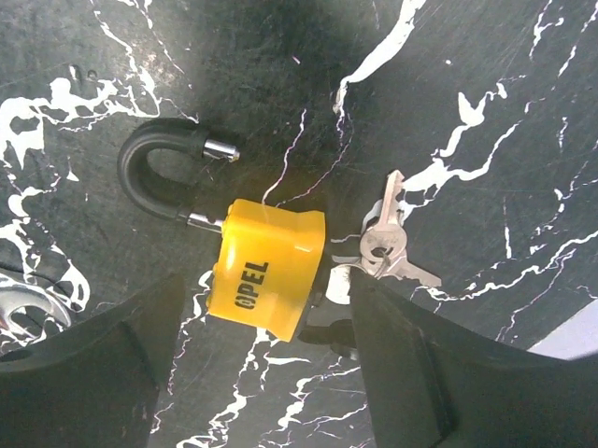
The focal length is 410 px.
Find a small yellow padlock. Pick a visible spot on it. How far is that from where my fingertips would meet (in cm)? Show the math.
Where the fingertips would meet: pixel (250, 276), depth ≈ 14.9 cm
Small yellow padlock: pixel (272, 237), depth ≈ 13.5 cm
Ahead = object depth − fingertip depth = 13.5 − 14.9 = -1.4 cm
Right of the fingertips ≈ 0.8 cm
Down from the fingertips ≈ -1.4 cm
Total distance = √(ahead² + right² + down²) = √((-1.4)² + 0.8² + (-1.4)²) = 2.1 cm
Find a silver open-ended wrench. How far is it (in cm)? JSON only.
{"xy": [5, 291], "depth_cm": 17.9}
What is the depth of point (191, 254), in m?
0.171
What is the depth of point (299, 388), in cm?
22.7
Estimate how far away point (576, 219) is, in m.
0.157
